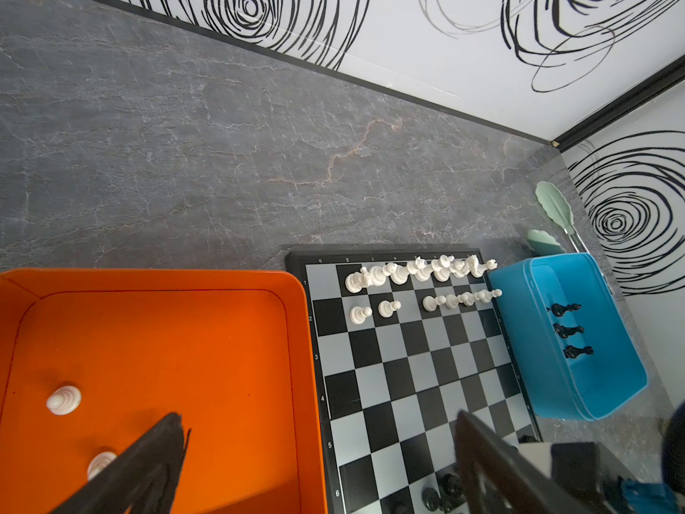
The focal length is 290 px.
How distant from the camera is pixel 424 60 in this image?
1.577 feet

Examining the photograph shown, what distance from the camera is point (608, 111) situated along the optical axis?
67.9 centimetres

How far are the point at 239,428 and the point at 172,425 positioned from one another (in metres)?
0.154

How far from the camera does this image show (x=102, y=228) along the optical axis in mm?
215

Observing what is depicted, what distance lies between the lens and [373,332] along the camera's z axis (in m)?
0.284

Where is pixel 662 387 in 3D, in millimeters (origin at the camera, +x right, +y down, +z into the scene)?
(575, 221, 561)

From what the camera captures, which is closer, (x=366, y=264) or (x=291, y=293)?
(x=291, y=293)

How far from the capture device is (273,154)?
0.319 metres

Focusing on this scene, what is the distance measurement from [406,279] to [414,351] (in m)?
0.070

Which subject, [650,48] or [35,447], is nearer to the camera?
[35,447]

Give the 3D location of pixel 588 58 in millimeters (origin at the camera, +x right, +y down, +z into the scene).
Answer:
(435, -330, 552)

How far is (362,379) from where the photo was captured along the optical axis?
263 mm

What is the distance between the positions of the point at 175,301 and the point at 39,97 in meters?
0.198

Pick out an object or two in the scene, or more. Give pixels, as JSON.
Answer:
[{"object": "orange tray", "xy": [144, 277]}]

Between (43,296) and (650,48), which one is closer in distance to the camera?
(43,296)

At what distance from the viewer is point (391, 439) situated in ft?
0.844

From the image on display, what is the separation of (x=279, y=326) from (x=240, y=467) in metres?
0.101

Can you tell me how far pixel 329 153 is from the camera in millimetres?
360
